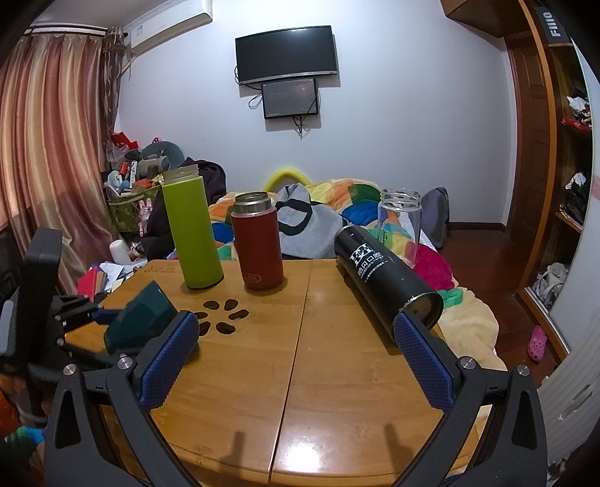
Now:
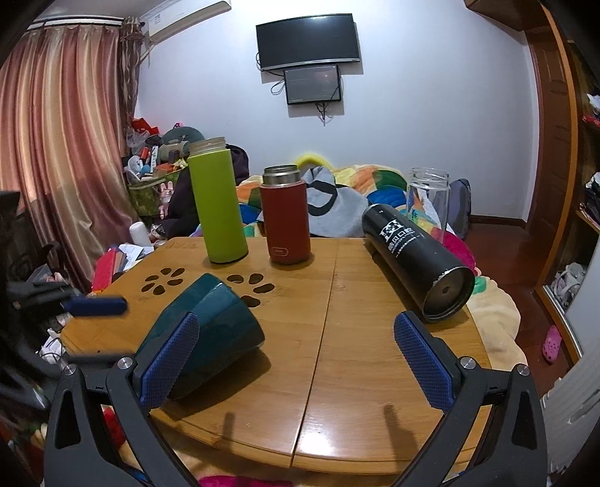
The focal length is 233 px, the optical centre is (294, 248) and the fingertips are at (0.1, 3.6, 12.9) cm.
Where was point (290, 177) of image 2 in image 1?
[261, 205]
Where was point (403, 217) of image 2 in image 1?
[374, 240]
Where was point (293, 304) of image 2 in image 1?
[267, 330]
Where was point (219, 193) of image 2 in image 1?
[192, 220]
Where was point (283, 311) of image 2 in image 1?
[257, 338]
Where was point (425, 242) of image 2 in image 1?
[393, 268]
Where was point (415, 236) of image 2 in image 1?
[383, 261]
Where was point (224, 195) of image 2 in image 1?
[198, 222]
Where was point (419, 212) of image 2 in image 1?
[394, 225]
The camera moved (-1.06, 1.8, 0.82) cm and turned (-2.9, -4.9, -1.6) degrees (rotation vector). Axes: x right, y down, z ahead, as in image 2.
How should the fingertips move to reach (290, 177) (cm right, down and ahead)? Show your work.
Match in image 1: (261, 205)
Lens distortion: too large to triangulate
Depth by eye ≈ 27.2 cm
Right of the camera ≈ -0.5 cm
Down from the camera ≈ -8.6 cm
From the fingertips = (right, down, depth) - fingertips = (-0.5, -8.6, 27.2) - (0.1, 3.6, 12.9) = (-0.6, -12.2, 14.3) cm
Between the fingers? no
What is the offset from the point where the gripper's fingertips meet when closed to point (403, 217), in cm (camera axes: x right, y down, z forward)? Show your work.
Match in image 1: (374, 240)
Lens distortion: too large to triangulate
Depth by eye ≈ 27.1 cm
Right of the camera ≈ 13.9 cm
Down from the camera ≈ -3.9 cm
From the fingertips = (right, down, depth) - fingertips = (13.9, -3.9, 27.1) - (0.1, 3.6, 12.9) = (13.8, -7.5, 14.2) cm
Between the fingers? no
